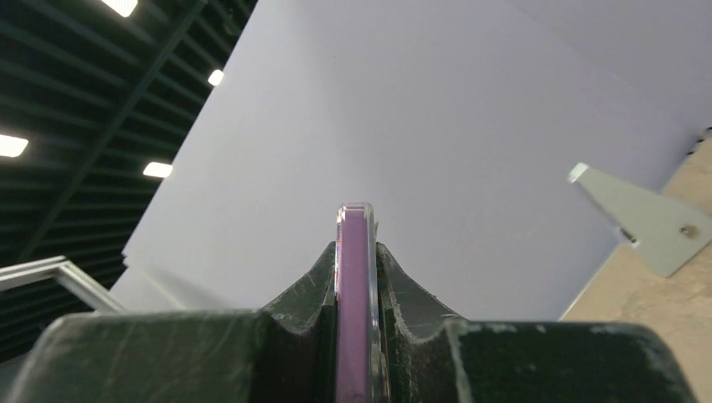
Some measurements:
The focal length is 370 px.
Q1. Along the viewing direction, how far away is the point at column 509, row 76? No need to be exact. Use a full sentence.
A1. Measured from the camera, the point at column 509, row 76 is 75 centimeters away.

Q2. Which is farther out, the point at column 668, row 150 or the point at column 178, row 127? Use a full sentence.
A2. Ranking the point at column 668, row 150 and the point at column 178, row 127 by depth, the farther comes out as the point at column 178, row 127.

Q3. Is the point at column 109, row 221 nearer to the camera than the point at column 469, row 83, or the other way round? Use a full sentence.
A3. Between the point at column 469, row 83 and the point at column 109, row 221, the lens is nearest to the point at column 469, row 83.

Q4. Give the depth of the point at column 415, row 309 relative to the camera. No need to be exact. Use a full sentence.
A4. From the lens, the point at column 415, row 309 is about 9 centimeters away.

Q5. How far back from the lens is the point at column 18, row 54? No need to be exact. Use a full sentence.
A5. From the lens, the point at column 18, row 54 is about 170 centimeters away.

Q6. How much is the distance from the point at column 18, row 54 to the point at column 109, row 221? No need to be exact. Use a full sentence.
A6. The point at column 18, row 54 and the point at column 109, row 221 are 154 centimeters apart.

